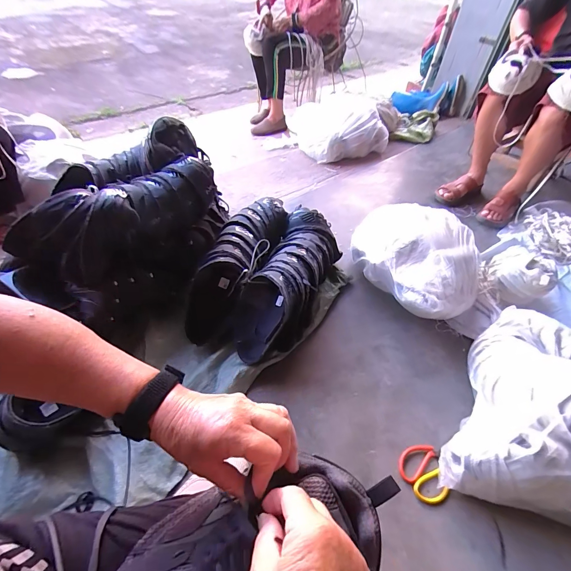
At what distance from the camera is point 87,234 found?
72.9 centimetres

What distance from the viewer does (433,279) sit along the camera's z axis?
843mm

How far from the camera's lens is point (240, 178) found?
1.465 m

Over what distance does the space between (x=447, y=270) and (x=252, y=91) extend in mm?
2139

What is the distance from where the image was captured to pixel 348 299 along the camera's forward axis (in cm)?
101.0

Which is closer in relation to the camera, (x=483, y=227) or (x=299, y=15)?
(x=483, y=227)

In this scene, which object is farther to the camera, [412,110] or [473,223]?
[412,110]

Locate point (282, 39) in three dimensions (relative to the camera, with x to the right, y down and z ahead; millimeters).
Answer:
(-16, -1186, 1564)

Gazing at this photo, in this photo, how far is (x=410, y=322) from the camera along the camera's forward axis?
3.248 ft

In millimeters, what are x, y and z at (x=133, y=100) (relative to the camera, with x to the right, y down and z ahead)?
(-1049, -1275, 2230)

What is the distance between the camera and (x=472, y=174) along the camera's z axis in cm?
139.7

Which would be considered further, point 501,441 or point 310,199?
point 310,199

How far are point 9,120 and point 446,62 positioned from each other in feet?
7.881

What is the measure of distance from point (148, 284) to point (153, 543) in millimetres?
626

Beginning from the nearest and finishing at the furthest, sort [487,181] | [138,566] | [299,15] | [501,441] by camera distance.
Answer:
1. [138,566]
2. [501,441]
3. [487,181]
4. [299,15]

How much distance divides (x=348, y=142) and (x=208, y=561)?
166.3 centimetres

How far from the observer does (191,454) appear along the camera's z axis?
27.3 centimetres

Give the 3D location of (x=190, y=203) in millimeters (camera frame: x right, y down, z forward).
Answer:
(-251, -214, 848)

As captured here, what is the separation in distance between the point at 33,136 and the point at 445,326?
159.9 centimetres

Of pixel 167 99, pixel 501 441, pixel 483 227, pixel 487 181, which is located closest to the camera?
pixel 501 441

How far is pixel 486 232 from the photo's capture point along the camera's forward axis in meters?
1.315

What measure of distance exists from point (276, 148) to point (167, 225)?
1156 mm

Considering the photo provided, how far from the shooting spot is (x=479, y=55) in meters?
1.938
